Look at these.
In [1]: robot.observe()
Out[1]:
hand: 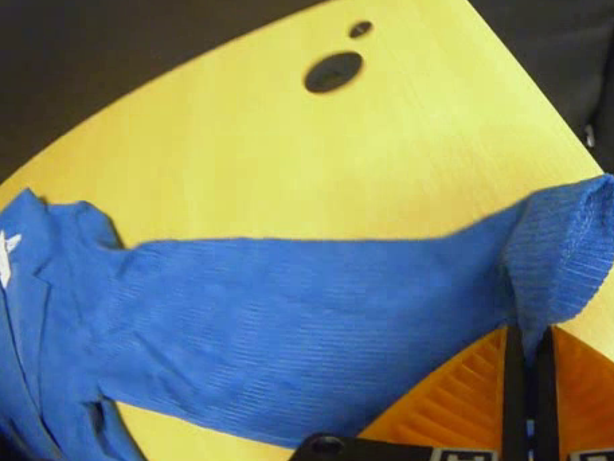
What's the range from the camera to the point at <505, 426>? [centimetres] 8.3
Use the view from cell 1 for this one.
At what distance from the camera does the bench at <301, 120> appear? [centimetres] 33.0
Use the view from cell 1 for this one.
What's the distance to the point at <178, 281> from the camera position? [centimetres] 27.2
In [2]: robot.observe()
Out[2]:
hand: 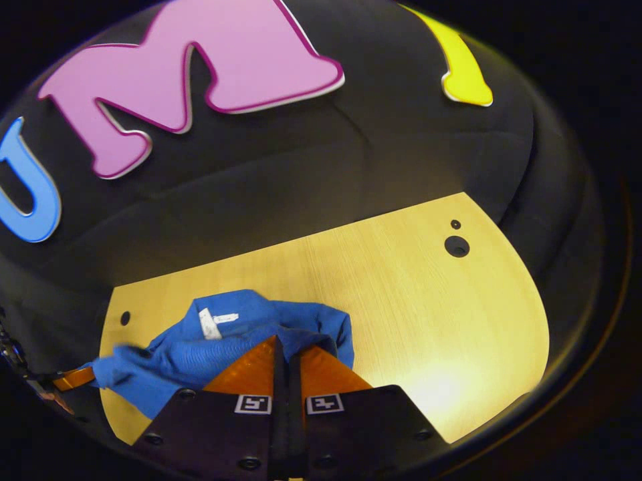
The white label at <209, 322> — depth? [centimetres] 35.3
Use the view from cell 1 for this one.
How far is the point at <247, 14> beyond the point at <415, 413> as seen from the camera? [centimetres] 33.6
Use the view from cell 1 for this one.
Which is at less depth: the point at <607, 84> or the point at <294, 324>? point at <294, 324>
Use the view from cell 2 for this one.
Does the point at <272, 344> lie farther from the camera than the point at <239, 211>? no
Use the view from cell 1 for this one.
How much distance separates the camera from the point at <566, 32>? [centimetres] 41.4
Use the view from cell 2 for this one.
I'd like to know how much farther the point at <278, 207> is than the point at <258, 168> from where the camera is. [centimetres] 8.9
